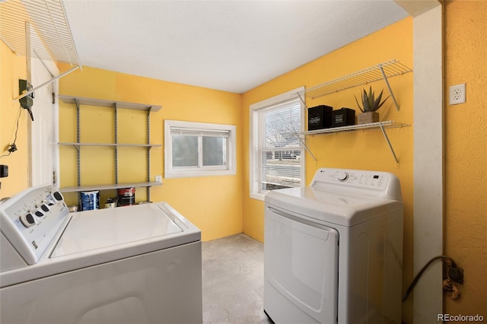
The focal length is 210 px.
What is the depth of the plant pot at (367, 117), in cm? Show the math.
Edge pixels: (356, 119), (379, 116)
Actual span ≈ 18.2 cm
Span in the image = √((379 − 356)² + (119 − 116)²) = 23 px
Depth = focal length × actual span / span in the image = 210 × 18.2 / 23 = 166.2 cm
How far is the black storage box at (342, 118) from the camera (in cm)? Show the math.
Edge pixels: (331, 117), (355, 117)
Actual span ≈ 21.0 cm
Span in the image = 355 − 331 = 24 px
Depth = focal length × actual span / span in the image = 210 × 21.0 / 24 = 183.8 cm
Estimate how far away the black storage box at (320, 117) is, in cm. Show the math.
Edge pixels: (320, 105), (320, 129)
Actual span ≈ 23.7 cm
Span in the image = 129 − 105 = 24 px
Depth = focal length × actual span / span in the image = 210 × 23.7 / 24 = 207.4 cm
